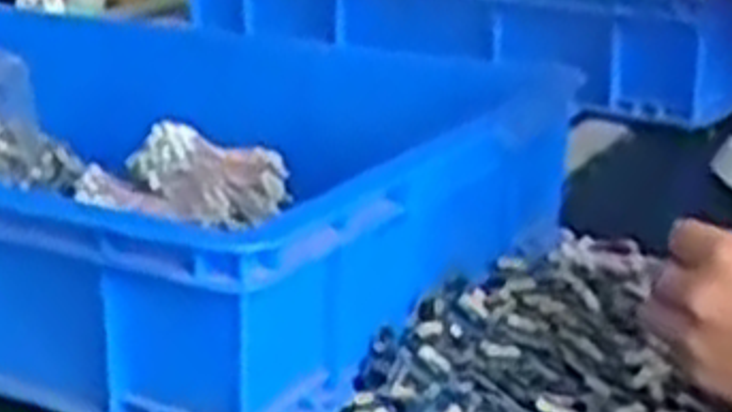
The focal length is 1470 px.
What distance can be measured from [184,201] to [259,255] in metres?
0.348

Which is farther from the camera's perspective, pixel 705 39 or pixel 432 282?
pixel 705 39

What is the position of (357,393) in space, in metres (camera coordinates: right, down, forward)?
(-0.004, 0.098, 0.769)

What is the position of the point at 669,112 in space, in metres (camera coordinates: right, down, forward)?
(0.266, -0.083, 1.345)

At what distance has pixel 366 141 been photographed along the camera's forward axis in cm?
110.0

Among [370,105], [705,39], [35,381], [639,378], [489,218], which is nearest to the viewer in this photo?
[35,381]

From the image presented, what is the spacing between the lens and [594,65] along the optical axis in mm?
1377

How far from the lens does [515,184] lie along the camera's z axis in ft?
3.052

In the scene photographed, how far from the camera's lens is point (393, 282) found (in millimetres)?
817

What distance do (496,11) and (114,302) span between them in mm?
781

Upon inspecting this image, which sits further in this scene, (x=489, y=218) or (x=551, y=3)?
(x=551, y=3)

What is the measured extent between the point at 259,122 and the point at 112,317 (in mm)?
446

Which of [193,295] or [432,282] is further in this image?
[432,282]

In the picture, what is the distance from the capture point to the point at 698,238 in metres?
0.746

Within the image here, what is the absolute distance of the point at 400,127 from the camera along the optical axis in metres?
1.078

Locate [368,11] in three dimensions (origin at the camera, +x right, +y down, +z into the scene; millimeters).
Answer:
(2, -191, 1463)

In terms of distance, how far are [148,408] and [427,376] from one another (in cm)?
16.0

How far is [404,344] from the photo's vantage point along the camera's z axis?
809mm

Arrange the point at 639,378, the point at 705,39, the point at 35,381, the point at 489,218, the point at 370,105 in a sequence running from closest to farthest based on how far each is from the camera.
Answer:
the point at 35,381
the point at 639,378
the point at 489,218
the point at 370,105
the point at 705,39

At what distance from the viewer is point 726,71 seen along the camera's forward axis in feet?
4.643

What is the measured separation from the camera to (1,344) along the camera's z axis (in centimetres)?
76.3

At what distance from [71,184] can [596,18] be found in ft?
1.865

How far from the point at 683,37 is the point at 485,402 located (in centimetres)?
63.6
